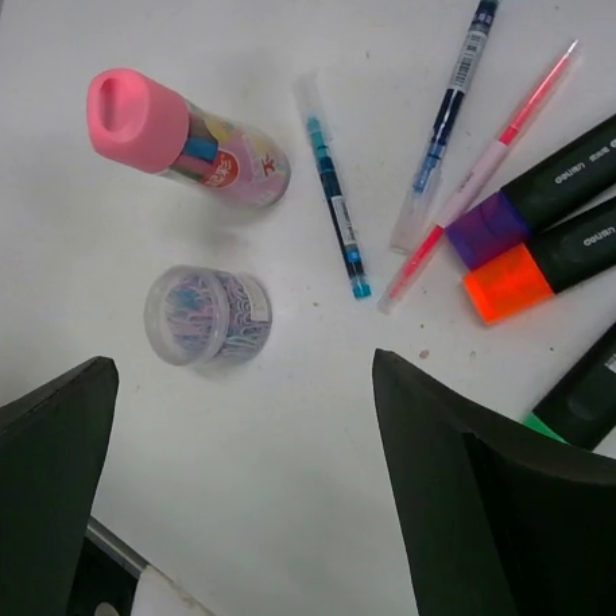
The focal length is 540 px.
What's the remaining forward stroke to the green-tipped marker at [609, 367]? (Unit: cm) 3.6
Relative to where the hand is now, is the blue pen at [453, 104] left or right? right
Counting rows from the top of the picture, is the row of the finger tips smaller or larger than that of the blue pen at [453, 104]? larger
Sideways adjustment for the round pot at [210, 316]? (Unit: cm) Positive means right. -2.4
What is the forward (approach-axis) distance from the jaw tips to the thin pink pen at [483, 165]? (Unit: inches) 5.3
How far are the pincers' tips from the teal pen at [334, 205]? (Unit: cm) 17.7
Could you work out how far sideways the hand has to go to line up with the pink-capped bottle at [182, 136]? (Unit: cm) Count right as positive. -3.2
